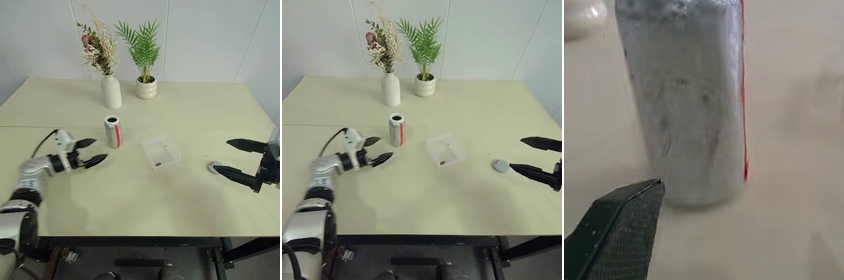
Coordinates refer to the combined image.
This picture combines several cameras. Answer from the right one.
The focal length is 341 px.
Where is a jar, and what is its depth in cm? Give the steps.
Location: (688, 84)
Edges: (632, 86), (745, 83)
Size in pixels = √((745 − 632)² + (86 − 83)²) = 113 px
Physical size ≈ 5.1 cm
Distance from the camera = focal length × physical size / size in pixels = 341 × 5.1 / 113 = 15.4 cm
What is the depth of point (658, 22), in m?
0.129
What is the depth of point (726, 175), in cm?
17.8
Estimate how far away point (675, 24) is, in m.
0.129
